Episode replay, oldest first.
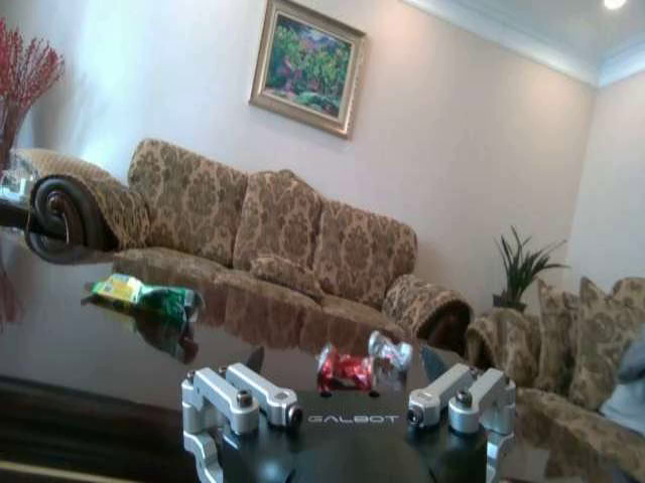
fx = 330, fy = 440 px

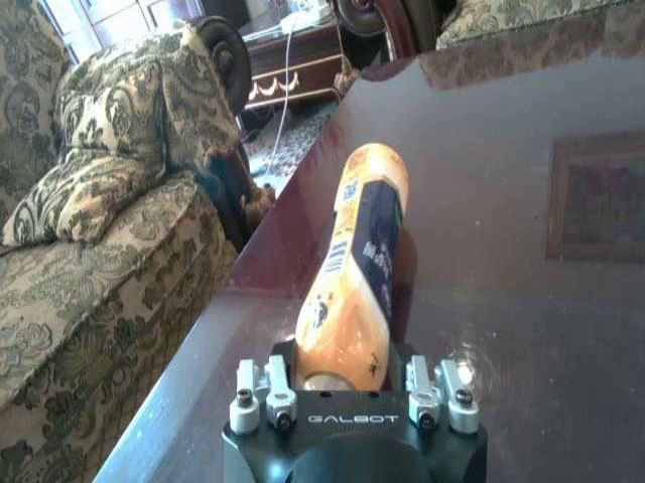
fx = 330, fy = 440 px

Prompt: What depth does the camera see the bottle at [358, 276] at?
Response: roughly 0.20 m

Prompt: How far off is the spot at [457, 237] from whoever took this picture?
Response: roughly 0.31 m

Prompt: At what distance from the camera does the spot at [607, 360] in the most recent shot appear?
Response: roughly 0.20 m

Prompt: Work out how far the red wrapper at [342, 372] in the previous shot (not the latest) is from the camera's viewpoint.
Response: roughly 0.69 m

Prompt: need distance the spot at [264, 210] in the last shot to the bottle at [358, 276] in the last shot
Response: roughly 0.79 m

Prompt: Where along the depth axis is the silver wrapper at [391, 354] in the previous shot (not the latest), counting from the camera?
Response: roughly 0.90 m

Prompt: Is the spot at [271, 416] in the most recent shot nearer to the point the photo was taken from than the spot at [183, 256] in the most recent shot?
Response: yes

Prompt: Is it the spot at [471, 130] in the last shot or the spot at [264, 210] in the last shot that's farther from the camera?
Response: the spot at [264, 210] in the last shot

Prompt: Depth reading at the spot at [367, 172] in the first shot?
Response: roughly 2.71 m

